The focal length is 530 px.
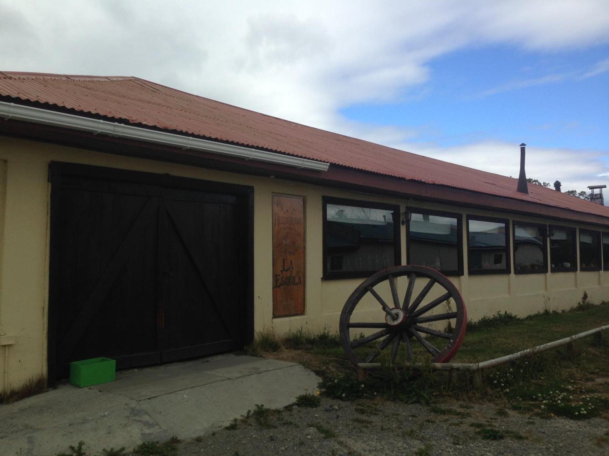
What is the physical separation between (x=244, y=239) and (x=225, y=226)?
317 mm

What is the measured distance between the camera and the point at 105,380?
5258mm

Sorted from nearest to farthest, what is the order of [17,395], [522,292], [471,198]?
[17,395] < [471,198] < [522,292]

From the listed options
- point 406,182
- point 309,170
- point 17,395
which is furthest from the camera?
point 406,182

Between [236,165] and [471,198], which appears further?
[471,198]

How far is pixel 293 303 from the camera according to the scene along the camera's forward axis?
303 inches

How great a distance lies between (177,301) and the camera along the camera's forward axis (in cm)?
646

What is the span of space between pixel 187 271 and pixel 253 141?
6.36 ft

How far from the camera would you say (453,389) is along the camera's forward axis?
17.6 ft

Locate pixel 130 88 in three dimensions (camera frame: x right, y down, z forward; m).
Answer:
(-2.92, -2.35, 8.84)

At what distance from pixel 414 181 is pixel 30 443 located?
23.3 ft

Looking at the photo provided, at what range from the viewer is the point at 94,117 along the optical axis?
517 cm

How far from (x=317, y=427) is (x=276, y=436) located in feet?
1.27

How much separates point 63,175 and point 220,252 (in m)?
2.25

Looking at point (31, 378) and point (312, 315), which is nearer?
point (31, 378)

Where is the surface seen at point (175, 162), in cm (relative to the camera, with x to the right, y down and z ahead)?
(-155, -78, 634)

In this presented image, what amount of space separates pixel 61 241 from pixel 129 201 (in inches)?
35.3

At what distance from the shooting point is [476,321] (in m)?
11.5

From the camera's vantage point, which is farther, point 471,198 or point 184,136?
point 471,198

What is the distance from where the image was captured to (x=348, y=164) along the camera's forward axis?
8.26 metres

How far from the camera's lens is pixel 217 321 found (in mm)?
6891

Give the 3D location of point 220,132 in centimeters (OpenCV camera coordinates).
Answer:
(-110, -125, 691)

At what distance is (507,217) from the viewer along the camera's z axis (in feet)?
42.4
